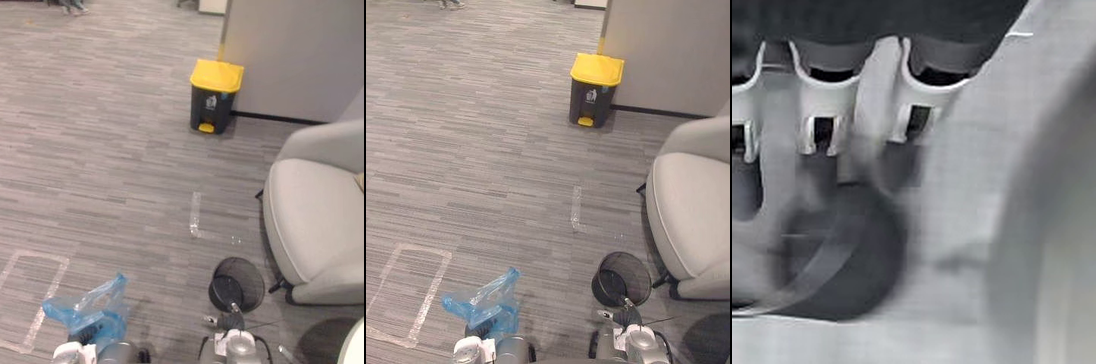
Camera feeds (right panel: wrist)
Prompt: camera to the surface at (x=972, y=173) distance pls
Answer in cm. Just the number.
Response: 67.5

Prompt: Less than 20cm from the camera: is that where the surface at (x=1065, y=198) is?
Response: Yes.

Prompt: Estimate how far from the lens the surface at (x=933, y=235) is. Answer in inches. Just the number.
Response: 25.9

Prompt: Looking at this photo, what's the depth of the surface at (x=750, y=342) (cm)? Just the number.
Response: 67.6

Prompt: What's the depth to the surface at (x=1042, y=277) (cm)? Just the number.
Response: 10.6

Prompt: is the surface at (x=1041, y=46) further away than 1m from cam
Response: No.

